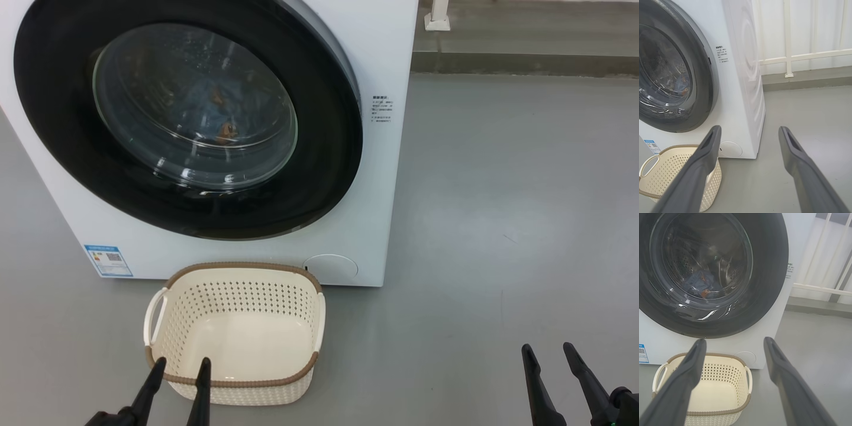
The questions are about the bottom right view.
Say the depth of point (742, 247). The camera sees point (742, 247) at a depth of 0.406 metres.
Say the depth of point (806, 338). The camera sees point (806, 338) at a depth of 1.009 metres.
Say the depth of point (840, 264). The camera sees point (840, 264) at a depth of 1.386 metres.
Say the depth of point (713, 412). The camera sees point (713, 412) at a depth of 0.363 metres.
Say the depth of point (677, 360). The camera sees point (677, 360) at a depth of 0.512 metres.
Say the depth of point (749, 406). The camera sees point (749, 406) at a depth of 0.547 metres.
